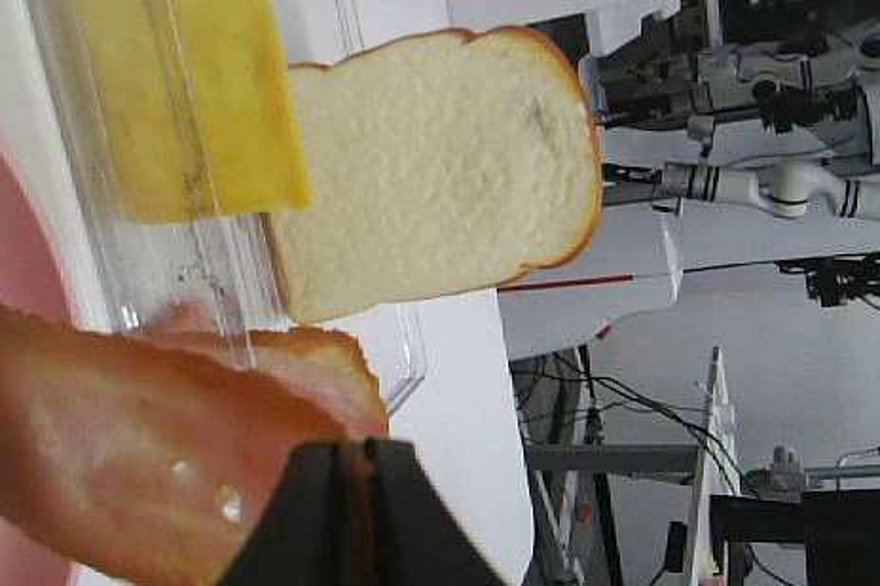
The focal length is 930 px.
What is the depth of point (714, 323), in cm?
307.0
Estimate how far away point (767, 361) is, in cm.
304.2
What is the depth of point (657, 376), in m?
3.178
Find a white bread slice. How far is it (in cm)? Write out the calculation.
Position in the image: (448, 141)
Endpoints: (403, 38), (455, 291)
Size in pixels = √((455 - 403)² + (291 - 38)²) = 258 px
Physical size ≈ 9.9 cm
Distance from the camera = focal length · physical size / size in pixels = 930 · 9.9 / 258 = 35.7 cm
